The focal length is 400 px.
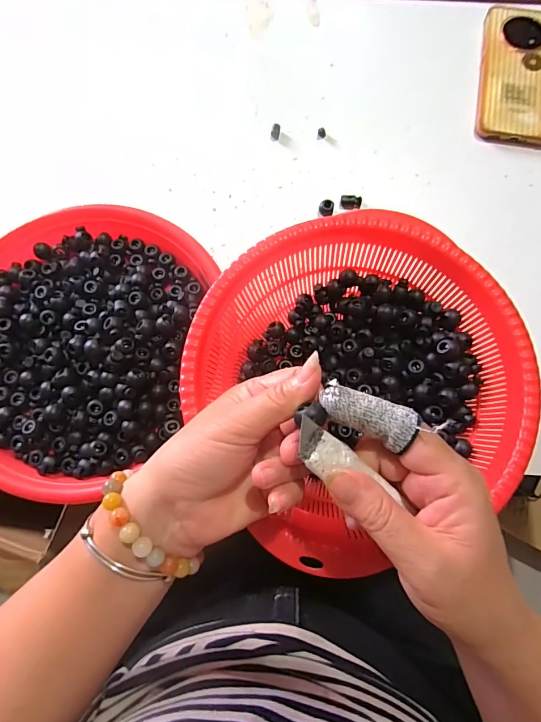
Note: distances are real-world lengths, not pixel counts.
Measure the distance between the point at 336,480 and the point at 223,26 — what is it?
19.81 inches

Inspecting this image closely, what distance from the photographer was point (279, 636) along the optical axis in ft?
0.96

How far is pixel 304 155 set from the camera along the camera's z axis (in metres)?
0.41

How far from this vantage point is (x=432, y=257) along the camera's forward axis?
11.61 inches

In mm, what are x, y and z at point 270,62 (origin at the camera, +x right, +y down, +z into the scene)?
(1, -319, 439)

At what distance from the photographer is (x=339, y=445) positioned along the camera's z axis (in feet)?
0.63

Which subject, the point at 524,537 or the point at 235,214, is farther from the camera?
the point at 524,537

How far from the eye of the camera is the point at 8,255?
0.37m

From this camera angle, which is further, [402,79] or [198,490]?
[402,79]

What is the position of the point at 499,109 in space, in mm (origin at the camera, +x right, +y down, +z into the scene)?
(232, -254, 409)

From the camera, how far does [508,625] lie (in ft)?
0.57

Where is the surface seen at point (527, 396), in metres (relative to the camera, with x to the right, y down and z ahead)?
(0.172, 0.024, 0.265)

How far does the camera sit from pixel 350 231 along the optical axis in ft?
0.98

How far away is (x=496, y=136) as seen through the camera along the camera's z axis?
1.327 feet

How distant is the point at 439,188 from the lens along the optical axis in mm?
405

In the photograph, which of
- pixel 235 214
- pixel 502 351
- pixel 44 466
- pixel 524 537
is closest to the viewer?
pixel 502 351

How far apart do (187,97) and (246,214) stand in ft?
0.50

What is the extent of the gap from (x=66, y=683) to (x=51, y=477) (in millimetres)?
151

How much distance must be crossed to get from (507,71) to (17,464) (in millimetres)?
601

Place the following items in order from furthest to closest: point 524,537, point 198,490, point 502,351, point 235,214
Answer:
1. point 524,537
2. point 235,214
3. point 502,351
4. point 198,490

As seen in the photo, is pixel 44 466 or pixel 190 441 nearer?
pixel 190 441

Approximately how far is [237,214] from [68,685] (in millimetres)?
381

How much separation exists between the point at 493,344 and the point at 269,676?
0.27 meters
